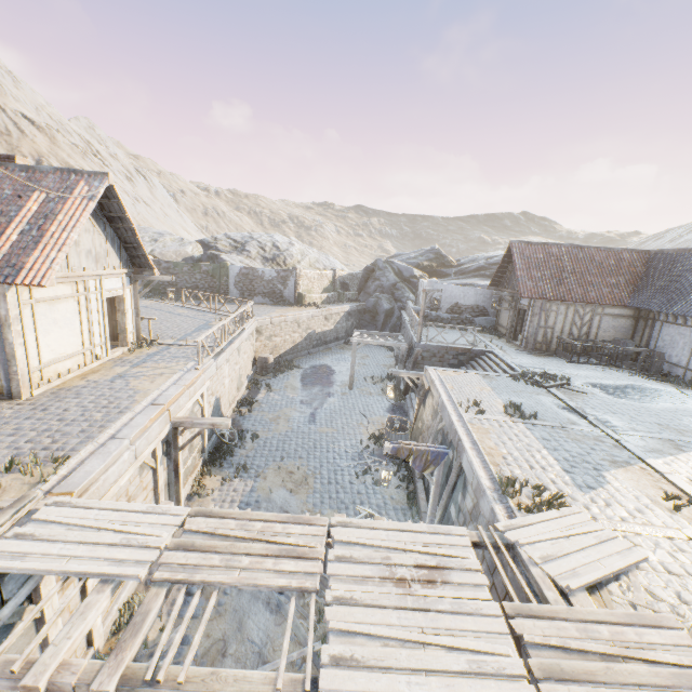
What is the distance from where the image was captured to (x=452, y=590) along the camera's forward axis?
4199 mm

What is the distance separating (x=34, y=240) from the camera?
341 inches

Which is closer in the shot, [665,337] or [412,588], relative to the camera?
[412,588]

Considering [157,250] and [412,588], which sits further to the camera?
[157,250]

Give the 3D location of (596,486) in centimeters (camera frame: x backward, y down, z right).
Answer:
(-711, 288, 514)

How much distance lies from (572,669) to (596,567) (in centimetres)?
191

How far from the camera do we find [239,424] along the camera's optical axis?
50.3 ft

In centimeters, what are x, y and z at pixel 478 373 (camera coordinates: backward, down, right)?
(-1434, 114, 549)

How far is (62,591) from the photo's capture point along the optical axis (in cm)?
543

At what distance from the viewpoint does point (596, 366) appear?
17172mm

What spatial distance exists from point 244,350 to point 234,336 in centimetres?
195

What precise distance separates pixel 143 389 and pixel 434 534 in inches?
348

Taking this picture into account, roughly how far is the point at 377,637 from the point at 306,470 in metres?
8.99

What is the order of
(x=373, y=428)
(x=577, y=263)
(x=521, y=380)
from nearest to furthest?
(x=521, y=380), (x=373, y=428), (x=577, y=263)

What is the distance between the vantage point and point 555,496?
650 cm

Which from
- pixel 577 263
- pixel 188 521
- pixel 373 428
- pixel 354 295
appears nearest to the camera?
pixel 188 521

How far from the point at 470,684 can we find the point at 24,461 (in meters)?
7.91

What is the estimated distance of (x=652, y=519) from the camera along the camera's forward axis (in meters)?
6.22

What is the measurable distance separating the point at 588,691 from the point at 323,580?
4687mm

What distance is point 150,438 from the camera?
313 inches

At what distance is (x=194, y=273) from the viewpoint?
28.9m

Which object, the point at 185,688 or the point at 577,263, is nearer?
the point at 185,688

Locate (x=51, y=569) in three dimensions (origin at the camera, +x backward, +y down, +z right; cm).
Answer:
(-407, 263, -347)
